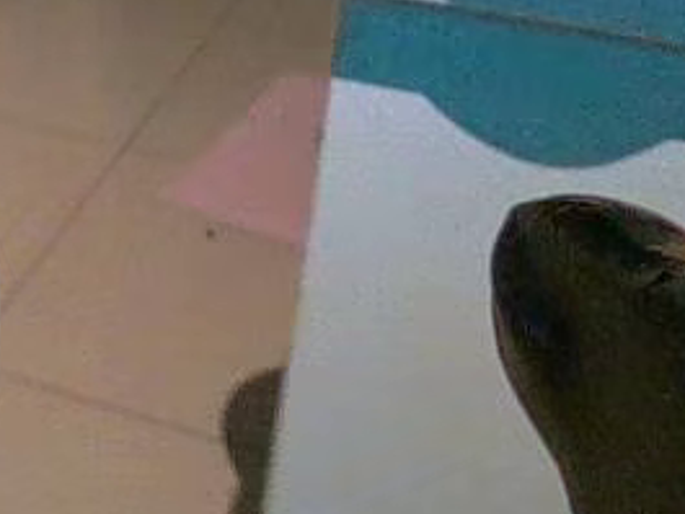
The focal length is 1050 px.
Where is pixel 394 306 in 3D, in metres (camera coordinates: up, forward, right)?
(-0.019, 0.453, 0.019)

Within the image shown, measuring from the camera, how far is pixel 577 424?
0.096 m

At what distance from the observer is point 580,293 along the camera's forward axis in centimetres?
9.2

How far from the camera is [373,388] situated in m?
0.482

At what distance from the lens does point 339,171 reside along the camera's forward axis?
421 mm

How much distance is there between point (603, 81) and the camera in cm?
38.0

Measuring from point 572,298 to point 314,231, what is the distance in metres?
0.347

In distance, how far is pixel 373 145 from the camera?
411mm

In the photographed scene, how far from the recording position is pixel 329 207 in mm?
431

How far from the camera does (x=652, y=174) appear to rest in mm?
399

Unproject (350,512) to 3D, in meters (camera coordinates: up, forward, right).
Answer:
(-0.122, 0.531, 0.001)

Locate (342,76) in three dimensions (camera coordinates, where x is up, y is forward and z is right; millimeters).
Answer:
(68, 397, -1)

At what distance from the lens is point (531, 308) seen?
0.338ft
